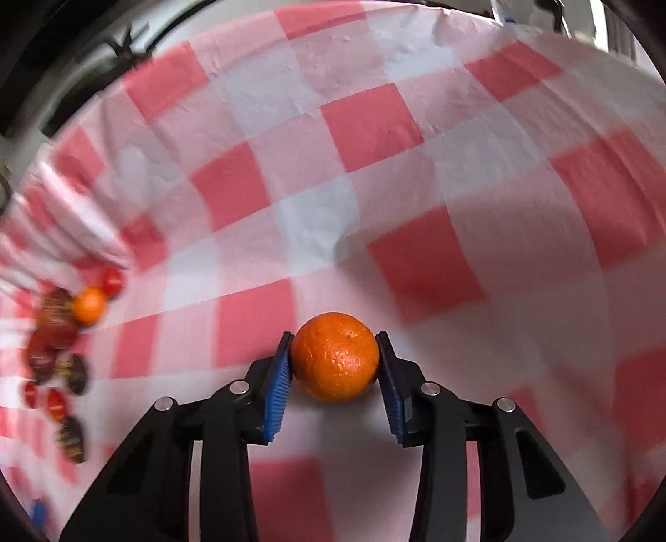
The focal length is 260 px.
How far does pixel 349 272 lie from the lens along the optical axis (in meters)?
0.162

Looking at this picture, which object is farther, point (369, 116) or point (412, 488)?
point (369, 116)

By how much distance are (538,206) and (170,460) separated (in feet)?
0.499

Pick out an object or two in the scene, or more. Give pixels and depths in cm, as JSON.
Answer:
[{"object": "red-and-white checked cloth", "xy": [374, 124], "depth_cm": 14.8}, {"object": "small orange", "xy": [335, 356], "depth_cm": 9.3}]

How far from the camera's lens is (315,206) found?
169mm

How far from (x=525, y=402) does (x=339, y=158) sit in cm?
18.4

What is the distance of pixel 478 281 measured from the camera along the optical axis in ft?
0.348

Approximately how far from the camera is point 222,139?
0.501 feet

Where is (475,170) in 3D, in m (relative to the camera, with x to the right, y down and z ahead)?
(0.070, -0.052, 0.105)

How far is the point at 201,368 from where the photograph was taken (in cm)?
13.6

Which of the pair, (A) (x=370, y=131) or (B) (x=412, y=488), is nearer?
(B) (x=412, y=488)

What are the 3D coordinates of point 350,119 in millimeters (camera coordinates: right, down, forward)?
(11, -105, 150)

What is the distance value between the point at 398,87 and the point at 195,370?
230 mm

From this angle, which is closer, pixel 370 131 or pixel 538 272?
pixel 538 272

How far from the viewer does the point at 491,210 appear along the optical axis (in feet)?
0.311

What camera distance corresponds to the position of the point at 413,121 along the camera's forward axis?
14.0 cm

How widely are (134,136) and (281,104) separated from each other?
115mm

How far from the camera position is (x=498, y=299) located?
10.3 centimetres
